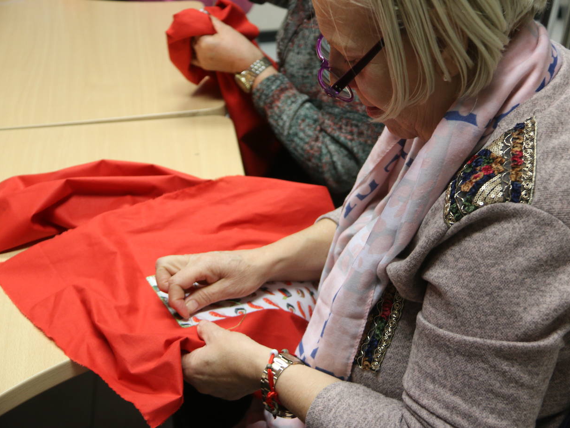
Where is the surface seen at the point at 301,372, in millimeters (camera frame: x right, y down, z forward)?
(24, 228, 772)

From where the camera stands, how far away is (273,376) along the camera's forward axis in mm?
779

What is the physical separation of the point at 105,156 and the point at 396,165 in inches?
26.4

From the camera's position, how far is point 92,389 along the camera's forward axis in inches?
65.2

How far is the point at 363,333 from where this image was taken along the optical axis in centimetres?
77

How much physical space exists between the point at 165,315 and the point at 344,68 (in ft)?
1.55

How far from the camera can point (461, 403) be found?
0.60 metres

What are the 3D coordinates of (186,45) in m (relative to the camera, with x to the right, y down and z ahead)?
(-0.25, -0.43, 1.38)

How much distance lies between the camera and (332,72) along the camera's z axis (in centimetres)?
75

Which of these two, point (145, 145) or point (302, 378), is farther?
point (145, 145)

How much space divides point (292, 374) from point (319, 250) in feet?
0.99

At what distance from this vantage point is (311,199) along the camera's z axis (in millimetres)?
1107

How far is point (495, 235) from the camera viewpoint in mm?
567

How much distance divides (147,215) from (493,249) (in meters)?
0.66

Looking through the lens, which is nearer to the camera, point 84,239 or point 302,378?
point 302,378

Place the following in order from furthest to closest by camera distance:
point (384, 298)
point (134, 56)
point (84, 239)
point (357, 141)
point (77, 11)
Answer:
1. point (77, 11)
2. point (134, 56)
3. point (357, 141)
4. point (84, 239)
5. point (384, 298)

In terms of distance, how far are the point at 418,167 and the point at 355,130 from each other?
22.7 inches

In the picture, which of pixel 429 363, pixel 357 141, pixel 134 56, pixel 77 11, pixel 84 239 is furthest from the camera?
pixel 77 11

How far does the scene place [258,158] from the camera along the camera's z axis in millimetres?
1494

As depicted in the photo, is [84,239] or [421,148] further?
[84,239]

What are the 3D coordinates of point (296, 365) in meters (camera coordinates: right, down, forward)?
(0.02, 0.22, 0.78)

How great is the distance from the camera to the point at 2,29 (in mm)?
1826

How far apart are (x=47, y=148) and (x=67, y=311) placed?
55 centimetres
